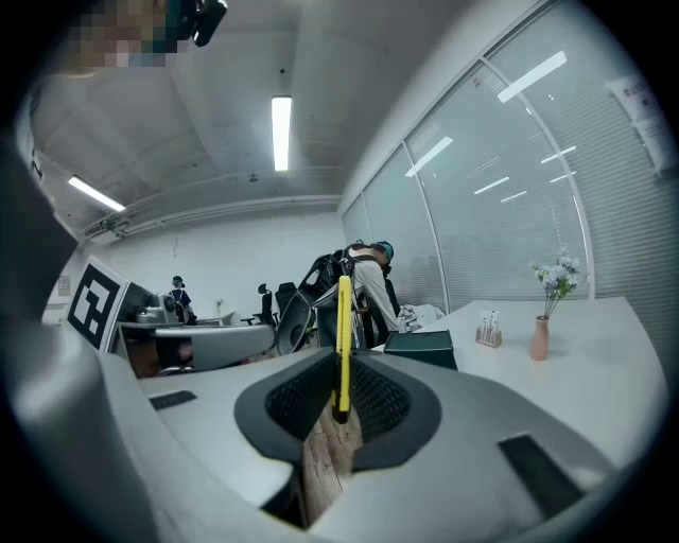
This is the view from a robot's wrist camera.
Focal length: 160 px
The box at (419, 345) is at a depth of 0.5 m.
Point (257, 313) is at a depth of 3.0 m.
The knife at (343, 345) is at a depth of 0.1 m.
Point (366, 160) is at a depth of 2.2 m.
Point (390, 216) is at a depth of 1.9 m.
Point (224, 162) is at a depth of 2.5 m.
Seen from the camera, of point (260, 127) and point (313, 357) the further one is point (260, 127).
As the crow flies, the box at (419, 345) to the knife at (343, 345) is 0.6 m.
